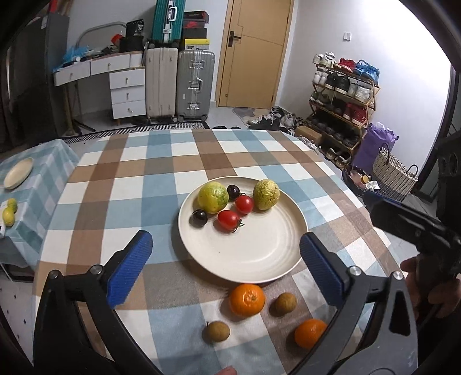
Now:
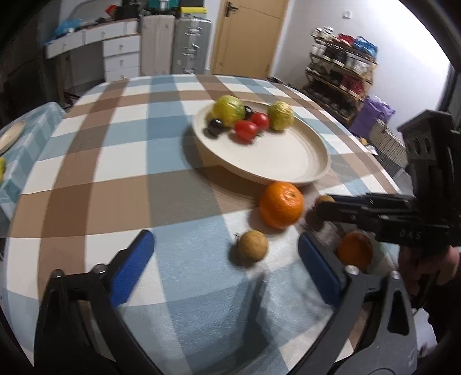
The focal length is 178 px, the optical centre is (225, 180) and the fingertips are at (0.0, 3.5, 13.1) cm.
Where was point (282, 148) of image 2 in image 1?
[263, 233]
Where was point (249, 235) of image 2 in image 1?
[214, 326]
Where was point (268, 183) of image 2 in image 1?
[238, 283]
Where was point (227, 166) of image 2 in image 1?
[204, 266]
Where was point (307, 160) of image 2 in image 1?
[287, 243]
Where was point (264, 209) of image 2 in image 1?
[230, 304]
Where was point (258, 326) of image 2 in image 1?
out of view
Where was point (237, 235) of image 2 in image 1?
[208, 322]
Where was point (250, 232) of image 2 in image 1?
[216, 323]
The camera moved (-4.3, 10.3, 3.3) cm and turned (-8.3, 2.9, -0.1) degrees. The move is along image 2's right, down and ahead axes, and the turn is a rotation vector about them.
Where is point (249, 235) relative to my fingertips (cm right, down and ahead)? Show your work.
Match in image 1: (214, 326)
Lens distortion: too large to triangulate
Depth ≈ 15.2 cm
Right of the camera = (x − centre x) × depth ÷ focal length = (249 − 225) × 15.2 ÷ 178 = 2.0 cm
Down from the camera = (y − centre y) × depth ÷ focal length = (235 − 180) × 15.2 ÷ 178 = 4.7 cm
From the fingertips = (right, down, depth) − fingertips = (2.0, 4.7, 15.2) − (0.0, 3.5, 13.1) = (2.0, 1.2, 2.1) cm
Between the fingers? no
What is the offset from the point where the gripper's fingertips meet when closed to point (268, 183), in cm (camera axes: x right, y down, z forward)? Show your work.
Match in image 1: (238, 283)
Lens distortion: too large to triangulate
Depth ≈ 19.9 cm
Right of the camera = (x − centre x) × depth ÷ focal length = (268 − 225) × 19.9 ÷ 178 = 4.8 cm
Down from the camera = (y − centre y) × depth ÷ focal length = (183 − 180) × 19.9 ÷ 178 = 0.3 cm
From the fingertips = (right, down, depth) − fingertips = (4.8, 0.3, 19.9) − (0.0, 3.5, 13.1) = (4.8, -3.2, 6.8) cm
Between the fingers? no
